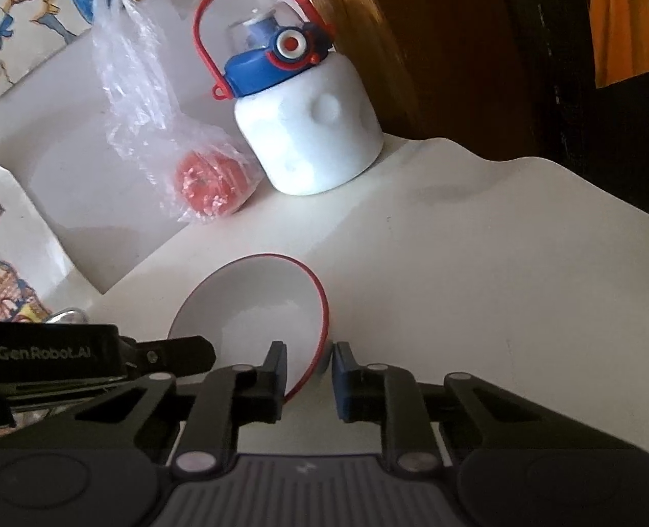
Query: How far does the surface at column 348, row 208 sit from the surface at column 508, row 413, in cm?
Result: 22.9 centimeters
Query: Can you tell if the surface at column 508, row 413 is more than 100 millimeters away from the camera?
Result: No
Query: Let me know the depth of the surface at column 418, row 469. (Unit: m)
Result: 0.054 meters
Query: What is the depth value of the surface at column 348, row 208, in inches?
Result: 11.3 inches
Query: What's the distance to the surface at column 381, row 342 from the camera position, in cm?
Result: 18.8 centimeters
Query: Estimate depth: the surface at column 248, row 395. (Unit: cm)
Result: 9.1 centimeters
